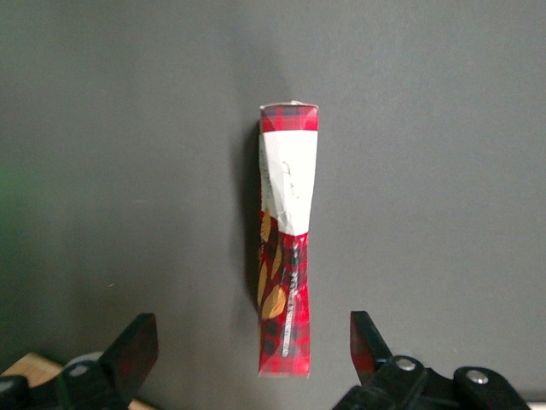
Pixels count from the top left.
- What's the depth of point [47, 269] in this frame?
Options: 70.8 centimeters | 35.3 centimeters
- 35.3 centimeters
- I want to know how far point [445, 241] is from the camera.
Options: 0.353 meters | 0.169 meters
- 0.353 meters
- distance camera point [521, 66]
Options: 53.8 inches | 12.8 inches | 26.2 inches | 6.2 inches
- 12.8 inches
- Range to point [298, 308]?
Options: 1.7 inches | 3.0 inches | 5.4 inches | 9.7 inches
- 9.7 inches
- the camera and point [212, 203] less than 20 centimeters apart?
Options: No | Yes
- No
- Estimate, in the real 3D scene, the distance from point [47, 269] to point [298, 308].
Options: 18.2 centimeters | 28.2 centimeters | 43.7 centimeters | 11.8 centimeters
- 28.2 centimeters
